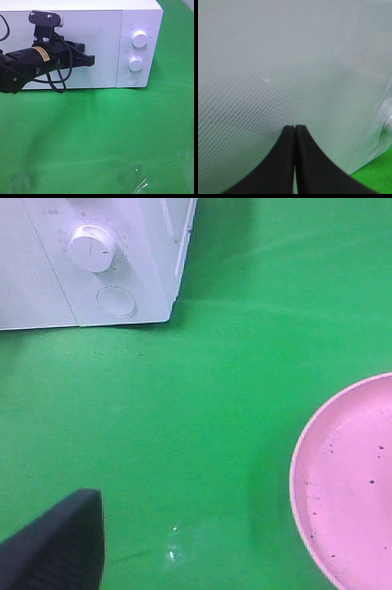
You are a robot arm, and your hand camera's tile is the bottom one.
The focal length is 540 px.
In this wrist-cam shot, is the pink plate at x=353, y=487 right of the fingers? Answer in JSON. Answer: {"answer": true}
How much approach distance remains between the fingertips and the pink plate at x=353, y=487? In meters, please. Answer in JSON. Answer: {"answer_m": 0.248}
